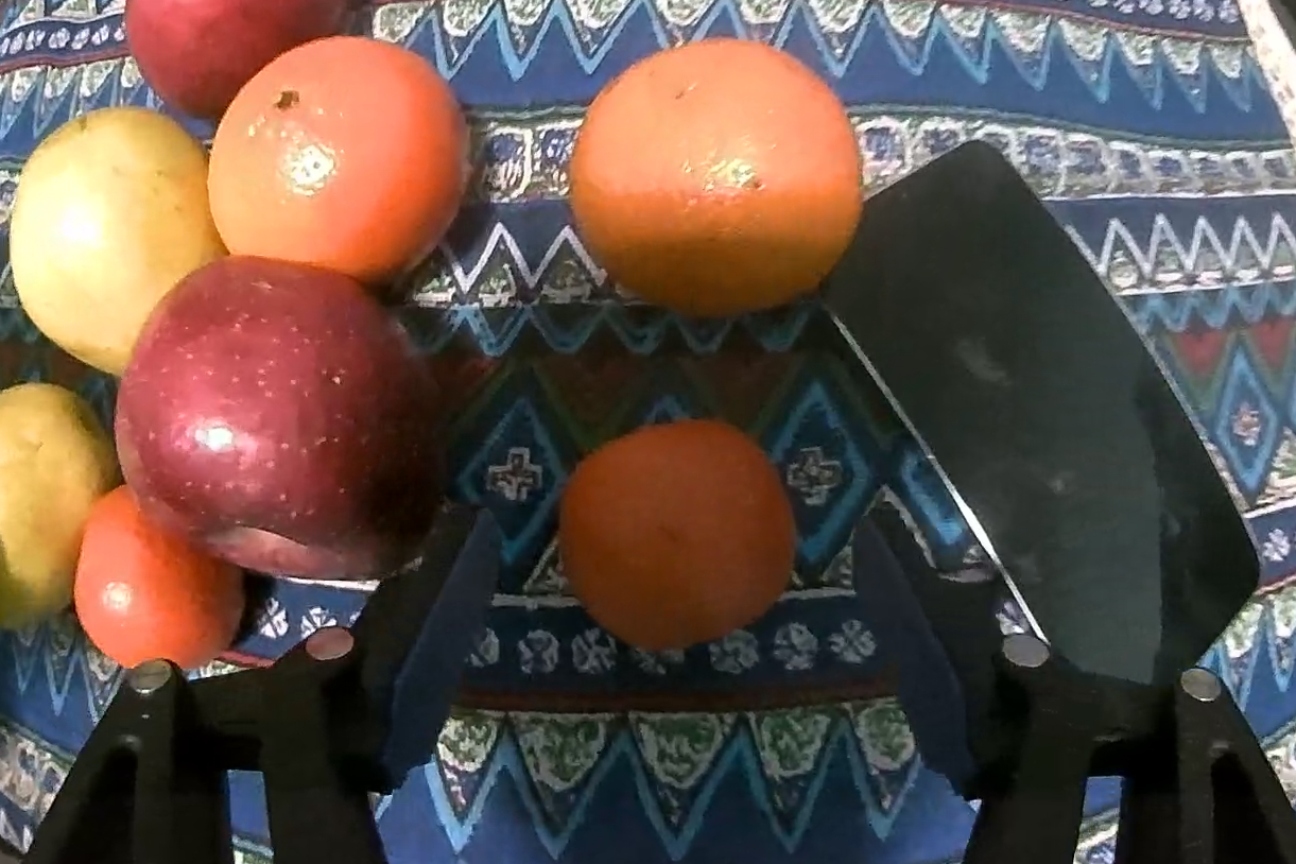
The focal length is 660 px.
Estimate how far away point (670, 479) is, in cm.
11.5
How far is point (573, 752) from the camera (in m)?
0.125
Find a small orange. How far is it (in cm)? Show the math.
Pixel: (677, 536)
Endpoints: (565, 572), (786, 496)
Size in pixels = sqrt((786 - 565)^2 + (572 - 496)^2) = 234 px
Real size ≈ 4.3 cm
Distance = focal length * real size / size in pixels = 660 * 4.3 / 234 = 12.1 cm
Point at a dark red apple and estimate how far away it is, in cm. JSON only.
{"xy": [276, 416], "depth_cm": 9.2}
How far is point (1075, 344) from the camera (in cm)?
14.7
